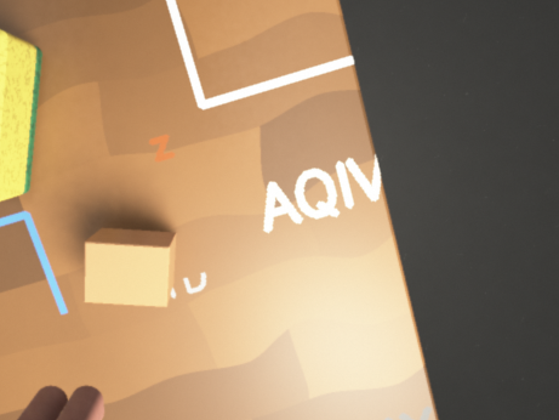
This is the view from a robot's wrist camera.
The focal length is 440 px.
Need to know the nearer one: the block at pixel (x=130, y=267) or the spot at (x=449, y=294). The block at pixel (x=130, y=267), I think.
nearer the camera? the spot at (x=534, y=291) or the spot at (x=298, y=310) The spot at (x=298, y=310), by the look of it.
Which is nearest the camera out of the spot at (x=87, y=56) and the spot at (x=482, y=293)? That would be the spot at (x=87, y=56).
